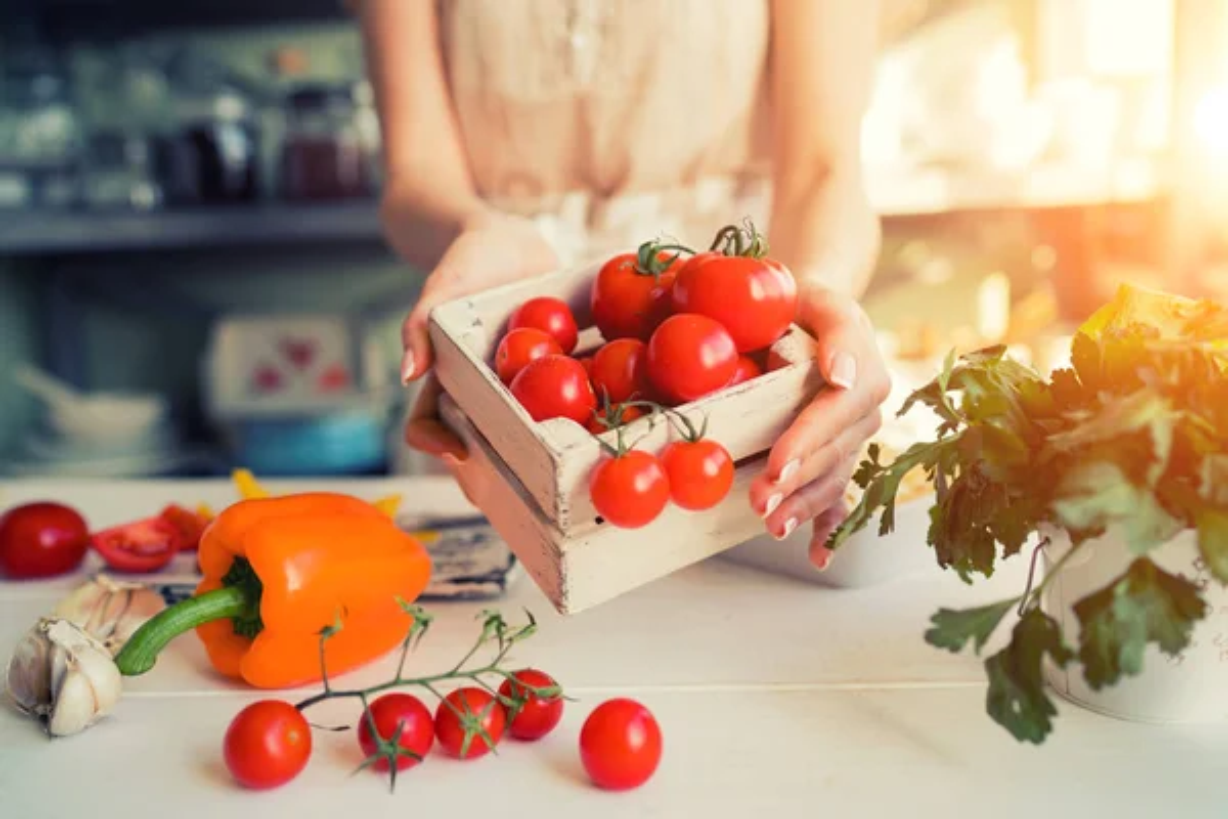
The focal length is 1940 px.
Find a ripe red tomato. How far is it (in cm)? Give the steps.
Location: (739, 295)
Edges: (676, 277), (793, 314)
Span in the image = √((793 − 676)² + (314 − 277)²) = 123 px
True span ≈ 5.7 cm
Depth = focal length × true span / span in the image = 1940 × 5.7 / 123 = 89.9 cm
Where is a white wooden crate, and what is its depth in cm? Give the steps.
Location: (569, 451)
Edges: (443, 402), (758, 516)
Span in the image = √((758 − 443)² + (516 − 402)²) = 335 px
True span ≈ 15.4 cm
Depth = focal length × true span / span in the image = 1940 × 15.4 / 335 = 89.2 cm
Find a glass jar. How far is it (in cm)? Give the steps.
Location: (326, 144)
Edges: (322, 84), (328, 199)
Span in the image = √((328 − 322)² + (199 − 84)²) = 115 px
True span ≈ 12.4 cm
Depth = focal length × true span / span in the image = 1940 × 12.4 / 115 = 209.2 cm
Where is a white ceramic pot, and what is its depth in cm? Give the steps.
Location: (1159, 670)
Edges: (1055, 533), (1214, 721)
Span in the image = √((1214 − 1055)² + (721 − 533)²) = 246 px
True span ≈ 11.0 cm
Depth = focal length × true span / span in the image = 1940 × 11.0 / 246 = 86.7 cm
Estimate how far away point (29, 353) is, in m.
2.315
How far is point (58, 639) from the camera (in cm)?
88.8
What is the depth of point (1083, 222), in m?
2.190
